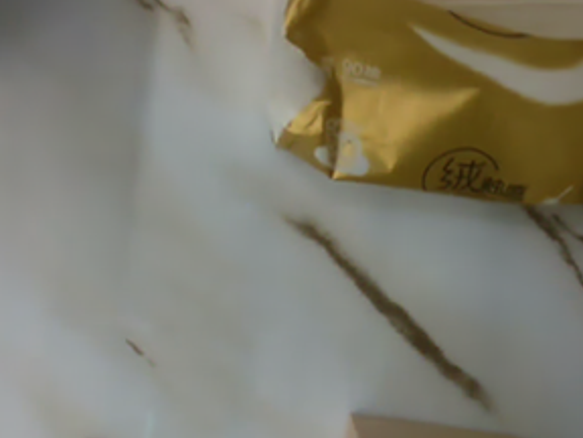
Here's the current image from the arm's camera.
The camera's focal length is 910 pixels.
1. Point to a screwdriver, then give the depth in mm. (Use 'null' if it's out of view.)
null
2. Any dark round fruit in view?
Nope.
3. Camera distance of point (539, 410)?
About 299 mm.
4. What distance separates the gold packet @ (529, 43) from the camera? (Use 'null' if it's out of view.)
About 232 mm.
